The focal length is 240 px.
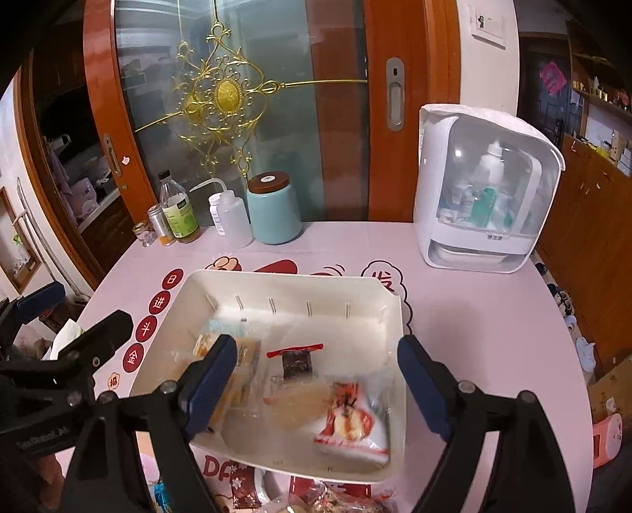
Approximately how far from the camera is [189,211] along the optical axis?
526 millimetres

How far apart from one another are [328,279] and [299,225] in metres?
0.236

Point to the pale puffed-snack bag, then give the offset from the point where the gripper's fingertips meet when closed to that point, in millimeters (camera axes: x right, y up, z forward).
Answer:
[304, 409], offset (-15, -122, 118)

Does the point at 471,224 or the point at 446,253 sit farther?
the point at 446,253

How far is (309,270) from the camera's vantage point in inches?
17.85

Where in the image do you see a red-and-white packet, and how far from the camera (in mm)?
(350, 424), 215 mm

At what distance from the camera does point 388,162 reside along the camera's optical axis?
474 millimetres

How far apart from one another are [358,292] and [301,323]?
10.5cm

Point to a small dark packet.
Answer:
(297, 363)

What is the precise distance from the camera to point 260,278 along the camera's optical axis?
337 mm

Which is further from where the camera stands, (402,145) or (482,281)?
(402,145)

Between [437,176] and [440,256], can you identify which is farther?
[440,256]

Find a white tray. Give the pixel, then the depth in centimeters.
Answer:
(277, 276), 32.9 centimeters

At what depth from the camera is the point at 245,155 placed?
0.500 m

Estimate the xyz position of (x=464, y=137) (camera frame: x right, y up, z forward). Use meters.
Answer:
(0.223, 0.202, 0.271)

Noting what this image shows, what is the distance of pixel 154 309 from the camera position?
1.348 ft

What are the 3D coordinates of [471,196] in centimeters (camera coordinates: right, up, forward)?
(25.5, 12.5, 32.6)

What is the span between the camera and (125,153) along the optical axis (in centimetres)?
45.9

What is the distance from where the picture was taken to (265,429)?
0.247m

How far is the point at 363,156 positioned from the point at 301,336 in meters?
0.397

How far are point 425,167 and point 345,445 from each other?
424 mm
